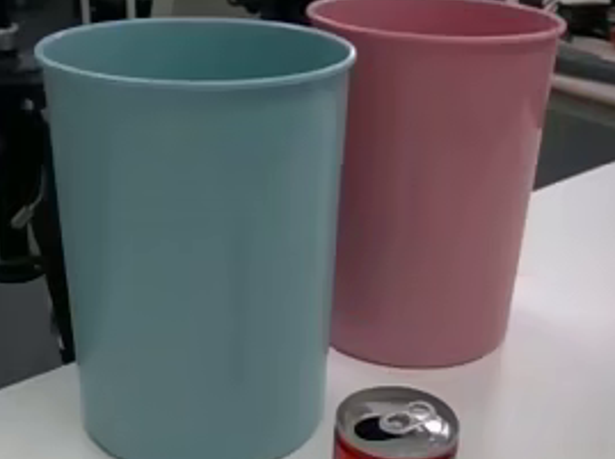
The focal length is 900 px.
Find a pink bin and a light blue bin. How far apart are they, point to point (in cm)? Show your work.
Pink bin: at (442, 140), depth ≈ 53.3 cm
Light blue bin: at (197, 206), depth ≈ 42.3 cm
Gap across the image ≈ 14.3 cm
Depth gap = 53.3 - 42.3 = 11.0 cm
Straight-line distance = sqrt(gap across the image^2 + depth gap^2) = sqrt(14.3^2 + 11.0^2) = 18.0 cm
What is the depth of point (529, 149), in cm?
57.2
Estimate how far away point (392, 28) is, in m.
0.641
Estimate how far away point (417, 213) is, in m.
0.558
